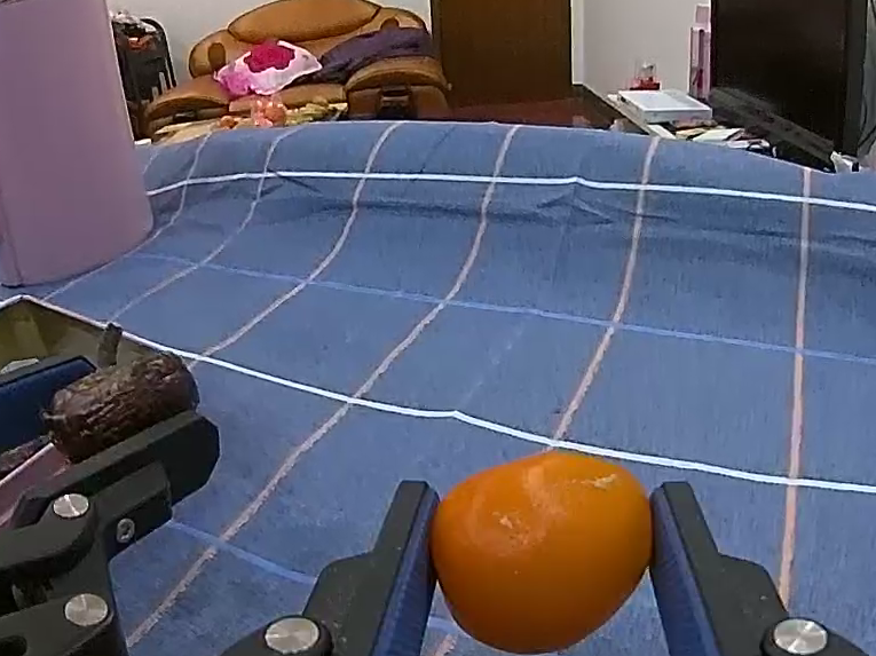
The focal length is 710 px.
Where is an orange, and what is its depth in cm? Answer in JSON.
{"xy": [539, 545], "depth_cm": 10.2}
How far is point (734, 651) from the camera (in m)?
0.07
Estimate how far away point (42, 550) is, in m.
0.09
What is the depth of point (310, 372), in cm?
30.6
